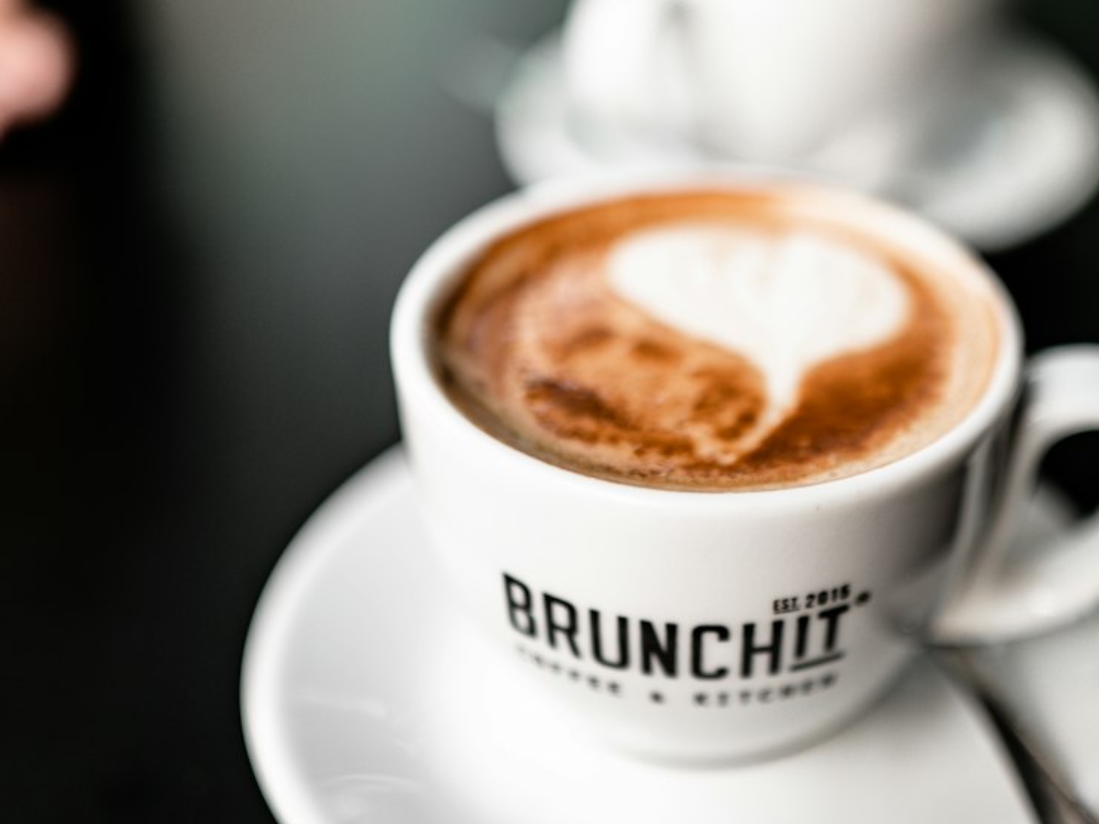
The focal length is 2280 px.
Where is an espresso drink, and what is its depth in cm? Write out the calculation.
Pixel: (712, 340)
Opposite edges: (432, 335), (997, 349)
Size in pixels = √((997 − 432)² + (349 − 335)²) = 565 px
Actual size ≈ 9.3 cm
Distance from the camera = focal length × actual size ÷ size in pixels = 2280 × 9.3 ÷ 565 = 37.5 cm
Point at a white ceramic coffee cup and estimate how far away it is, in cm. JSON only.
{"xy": [771, 557], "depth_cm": 32.8}
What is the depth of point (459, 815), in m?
0.346
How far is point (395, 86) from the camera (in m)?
0.589
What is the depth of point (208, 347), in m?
0.477
